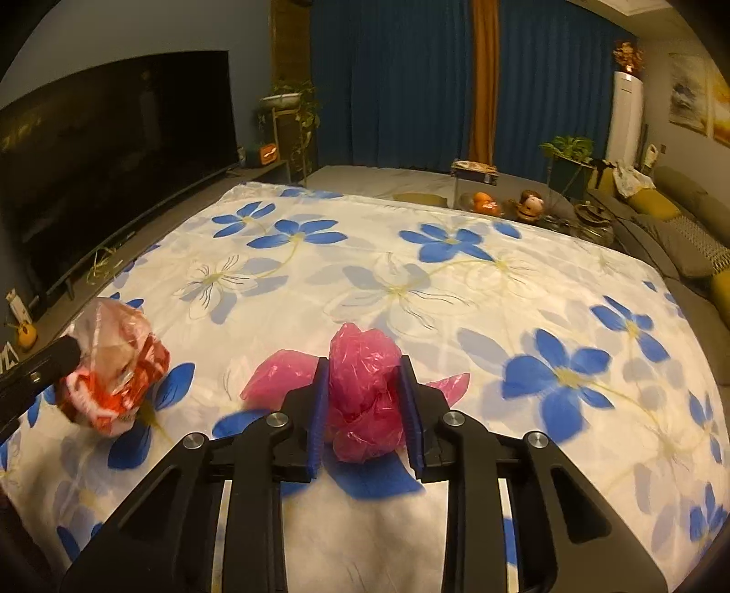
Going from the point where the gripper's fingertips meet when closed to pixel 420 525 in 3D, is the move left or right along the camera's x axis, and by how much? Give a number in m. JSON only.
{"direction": "right", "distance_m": 0.027}

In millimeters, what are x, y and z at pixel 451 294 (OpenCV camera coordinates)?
(75, -4, 234)

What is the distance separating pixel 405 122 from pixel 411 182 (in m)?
0.76

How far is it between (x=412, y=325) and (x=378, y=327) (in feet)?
0.08

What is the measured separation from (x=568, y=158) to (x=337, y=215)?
3.400ft

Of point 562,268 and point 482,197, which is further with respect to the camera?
point 482,197

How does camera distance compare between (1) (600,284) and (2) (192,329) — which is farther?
(1) (600,284)

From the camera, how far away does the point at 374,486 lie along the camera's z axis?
0.12 metres

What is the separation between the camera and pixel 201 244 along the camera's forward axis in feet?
1.06

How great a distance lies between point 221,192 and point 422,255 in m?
1.41

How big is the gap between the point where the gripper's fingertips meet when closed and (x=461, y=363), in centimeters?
8.2

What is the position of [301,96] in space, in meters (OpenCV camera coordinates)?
(-0.457, -1.505, 1.666)

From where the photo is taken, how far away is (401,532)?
10.0 centimetres

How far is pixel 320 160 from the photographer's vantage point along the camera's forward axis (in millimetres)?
3015

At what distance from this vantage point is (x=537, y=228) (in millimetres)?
345

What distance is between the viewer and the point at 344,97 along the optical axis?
2475 millimetres

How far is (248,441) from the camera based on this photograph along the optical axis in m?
0.07

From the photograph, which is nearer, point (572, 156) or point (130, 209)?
point (572, 156)

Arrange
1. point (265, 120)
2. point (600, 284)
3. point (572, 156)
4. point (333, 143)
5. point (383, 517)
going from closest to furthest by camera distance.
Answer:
point (383, 517), point (600, 284), point (572, 156), point (265, 120), point (333, 143)

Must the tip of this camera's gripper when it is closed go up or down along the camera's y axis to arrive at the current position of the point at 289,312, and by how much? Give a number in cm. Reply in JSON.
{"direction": "up", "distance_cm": 2.6}

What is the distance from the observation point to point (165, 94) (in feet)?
2.83

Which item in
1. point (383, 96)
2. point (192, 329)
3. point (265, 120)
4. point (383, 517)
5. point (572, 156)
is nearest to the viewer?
point (383, 517)

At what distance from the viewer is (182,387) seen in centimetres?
16.2

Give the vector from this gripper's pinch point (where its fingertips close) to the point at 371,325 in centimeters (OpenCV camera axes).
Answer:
(0.5, -1.7, 7.9)

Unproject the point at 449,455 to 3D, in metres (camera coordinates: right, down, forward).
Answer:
(0.023, 0.042, 0.065)

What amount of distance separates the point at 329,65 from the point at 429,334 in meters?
3.28

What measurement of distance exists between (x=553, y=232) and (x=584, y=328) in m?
0.21
